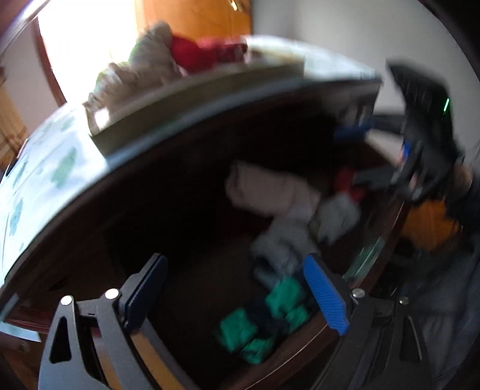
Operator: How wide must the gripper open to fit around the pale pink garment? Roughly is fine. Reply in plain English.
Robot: 0.06 m
